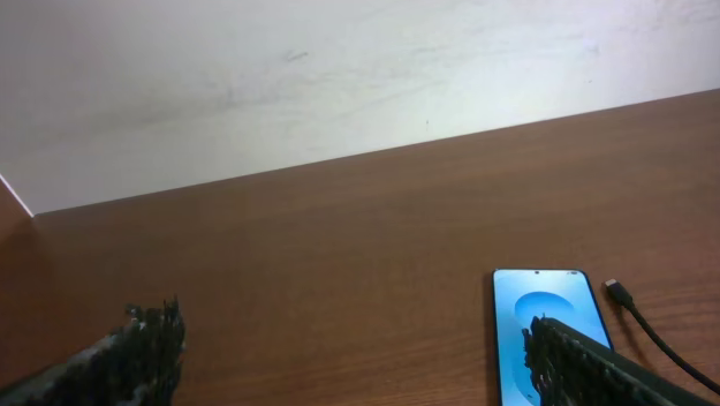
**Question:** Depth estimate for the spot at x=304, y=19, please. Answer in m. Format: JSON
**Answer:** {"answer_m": 0.529}

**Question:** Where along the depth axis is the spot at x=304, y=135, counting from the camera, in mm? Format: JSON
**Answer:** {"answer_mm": 613}

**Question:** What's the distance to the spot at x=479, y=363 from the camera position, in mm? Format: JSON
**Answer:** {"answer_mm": 269}

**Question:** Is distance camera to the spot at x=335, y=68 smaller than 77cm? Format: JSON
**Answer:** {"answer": true}

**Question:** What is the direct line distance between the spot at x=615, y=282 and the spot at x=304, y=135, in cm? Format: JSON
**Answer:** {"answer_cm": 46.6}

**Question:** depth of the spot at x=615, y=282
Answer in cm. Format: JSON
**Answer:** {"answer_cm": 30.0}

